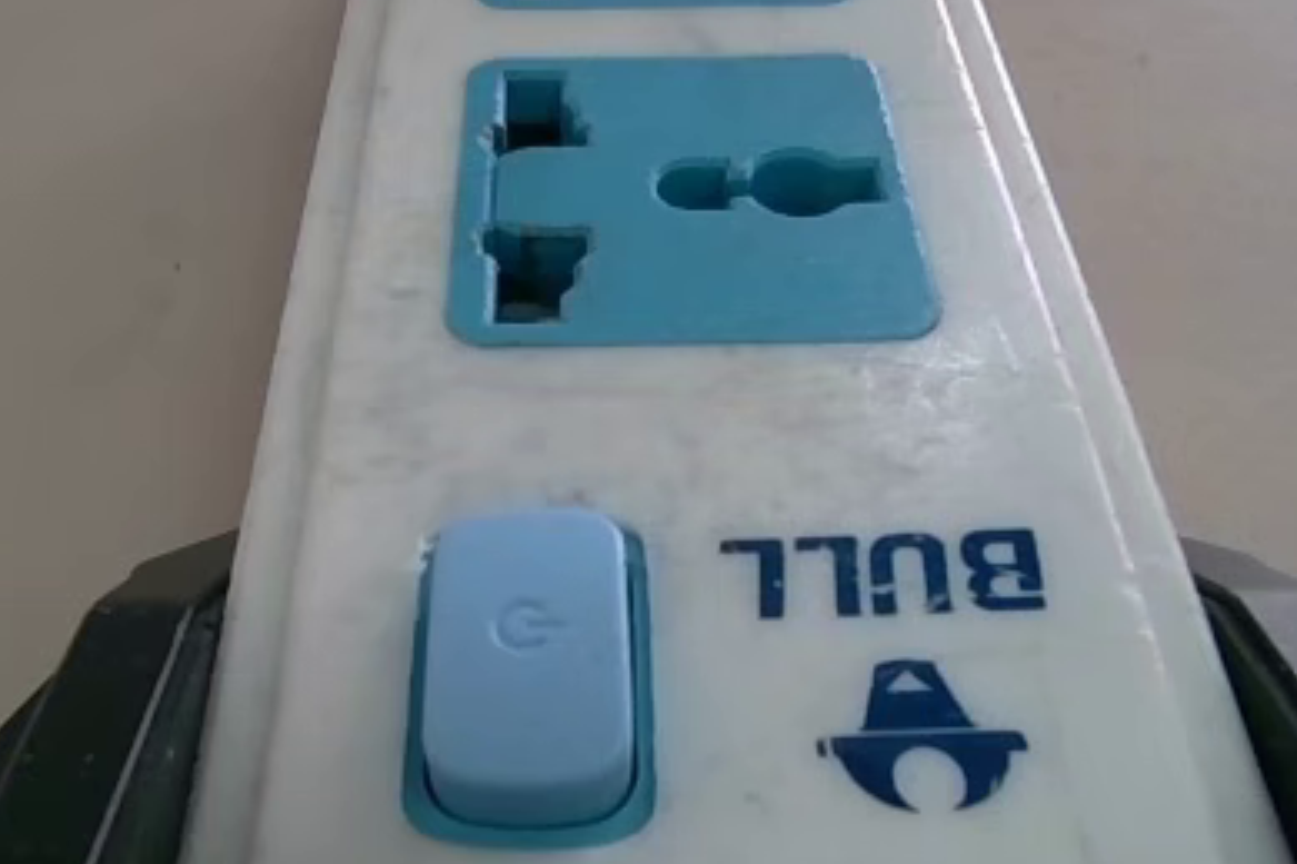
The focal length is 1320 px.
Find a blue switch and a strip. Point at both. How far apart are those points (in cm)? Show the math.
Blue switch: at (525, 672), depth ≈ 6.7 cm
Strip: at (731, 495), depth ≈ 7.6 cm
Difference in the image plane ≈ 1.5 cm
Depth difference = 7.6 - 6.7 = 0.9 cm
Straight-line distance = √(difference in the image plane² + depth difference²) = √(1.5² + 0.9²) = 1.7 cm
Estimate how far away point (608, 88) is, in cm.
10.3
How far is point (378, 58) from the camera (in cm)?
10.9
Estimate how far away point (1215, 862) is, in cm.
6.3
